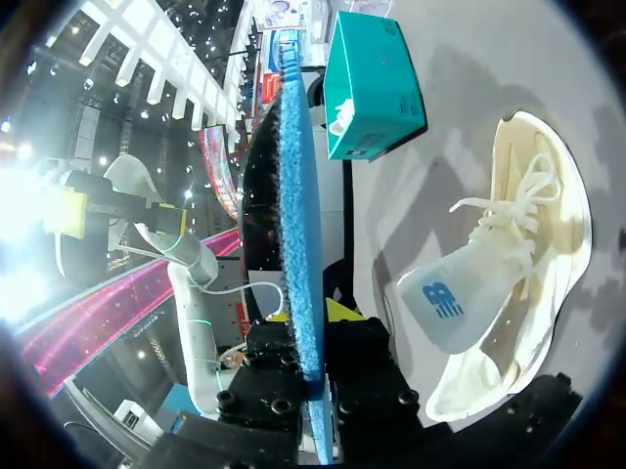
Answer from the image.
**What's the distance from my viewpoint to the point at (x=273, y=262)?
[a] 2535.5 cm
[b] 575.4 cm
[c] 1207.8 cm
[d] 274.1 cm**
[d] 274.1 cm

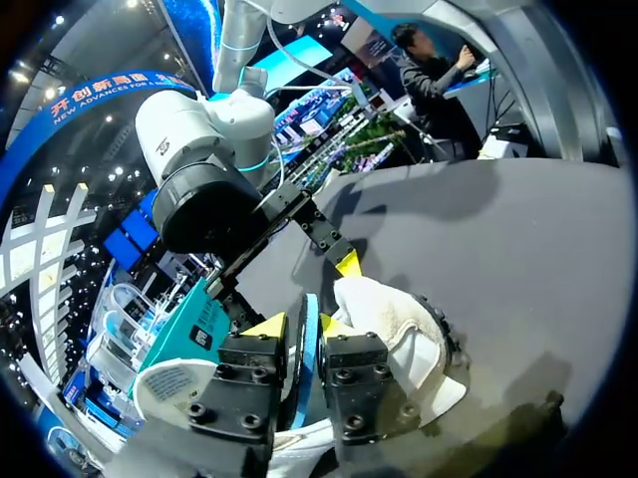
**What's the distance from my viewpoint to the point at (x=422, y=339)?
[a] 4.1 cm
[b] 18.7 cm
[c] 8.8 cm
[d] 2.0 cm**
[c] 8.8 cm

